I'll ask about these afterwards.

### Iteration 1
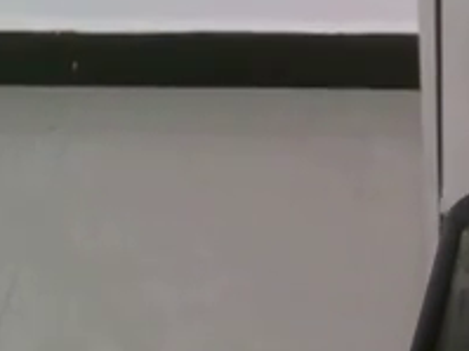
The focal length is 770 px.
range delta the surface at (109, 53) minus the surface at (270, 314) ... 0.149 metres
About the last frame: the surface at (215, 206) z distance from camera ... 0.685 metres

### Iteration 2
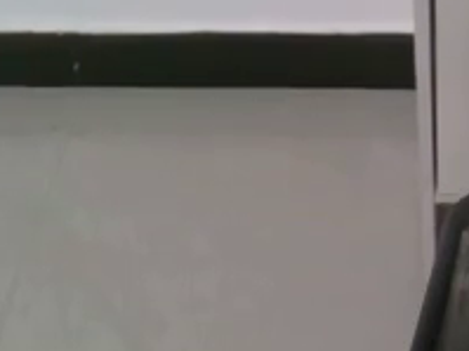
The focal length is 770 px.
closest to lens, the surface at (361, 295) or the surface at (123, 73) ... the surface at (361, 295)
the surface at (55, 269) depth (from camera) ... 0.685 metres
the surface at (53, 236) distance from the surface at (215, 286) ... 0.151 metres
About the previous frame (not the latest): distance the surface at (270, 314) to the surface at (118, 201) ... 0.177 metres
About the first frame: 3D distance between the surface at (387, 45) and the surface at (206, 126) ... 0.181 metres
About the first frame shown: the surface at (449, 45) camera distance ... 0.391 metres
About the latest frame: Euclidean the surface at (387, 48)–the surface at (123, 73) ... 0.252 metres
